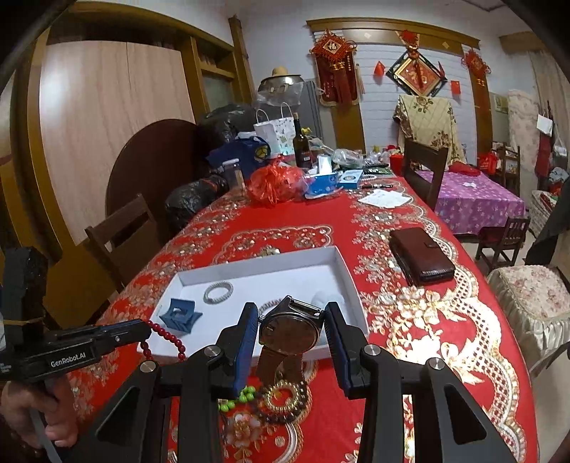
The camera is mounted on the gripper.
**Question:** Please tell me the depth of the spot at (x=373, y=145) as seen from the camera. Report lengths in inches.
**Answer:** 95.2 in

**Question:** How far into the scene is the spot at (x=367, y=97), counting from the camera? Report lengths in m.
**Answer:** 2.070 m

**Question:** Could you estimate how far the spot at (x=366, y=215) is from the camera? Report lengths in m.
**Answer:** 0.566 m

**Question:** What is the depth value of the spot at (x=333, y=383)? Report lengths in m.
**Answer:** 0.219 m

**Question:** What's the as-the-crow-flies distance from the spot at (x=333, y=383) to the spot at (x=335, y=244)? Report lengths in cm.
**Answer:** 31.0 cm

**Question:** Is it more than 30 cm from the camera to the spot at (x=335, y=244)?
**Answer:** yep

